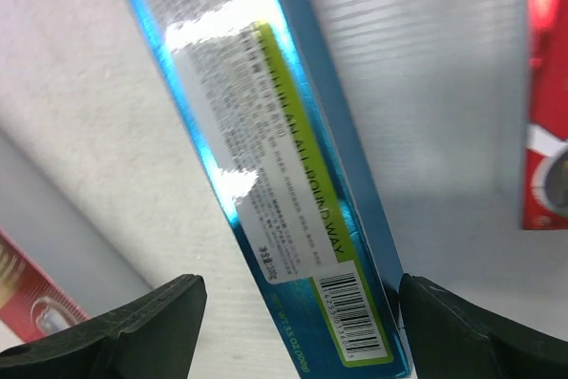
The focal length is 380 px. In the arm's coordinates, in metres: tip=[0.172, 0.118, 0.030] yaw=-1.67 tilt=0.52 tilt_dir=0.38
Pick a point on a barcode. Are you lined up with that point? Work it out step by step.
Barcode: at (341, 291)
Spot straight below the gripper: (295, 275)
Offset right in the image ≈ 0.021 m
Offset up in the image ≈ 0.005 m, after correcting for the viewing angle (in raw pixels, the point is below the landing spot)
Image right, in the arm's axes = (cos(yaw), sin(yaw)) = (cos(-1.67), sin(-1.67)) = (-0.099, -0.995)
Image up, in the arm's axes = (-sin(yaw), cos(yaw)) = (0.995, -0.099)
Move = offset right × image right + offset up × image up = 0.021 × (-0.099, -0.995) + 0.005 × (0.995, -0.099) = (0.003, -0.021) m
Target = tip + move = (0.172, 0.118) + (0.003, -0.021) = (0.175, 0.097) m
Length of the move = √(0.003² + (-0.021)²) = 0.021 m
Lined up (within 0.02 m)? 0.021 ≥ 0.02, so no
